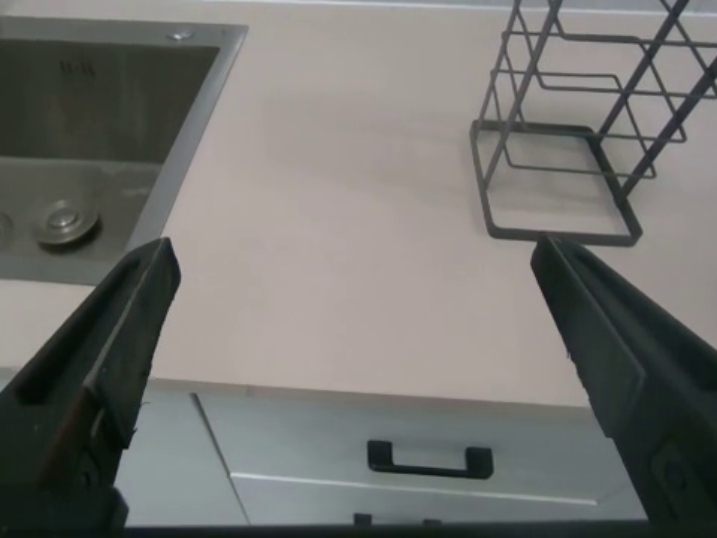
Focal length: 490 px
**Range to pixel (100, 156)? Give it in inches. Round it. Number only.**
25

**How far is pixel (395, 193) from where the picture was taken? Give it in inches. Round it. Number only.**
17

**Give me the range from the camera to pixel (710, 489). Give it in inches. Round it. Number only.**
3

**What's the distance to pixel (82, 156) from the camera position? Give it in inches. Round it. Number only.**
25

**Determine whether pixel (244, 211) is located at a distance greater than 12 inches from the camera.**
yes

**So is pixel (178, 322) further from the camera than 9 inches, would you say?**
yes

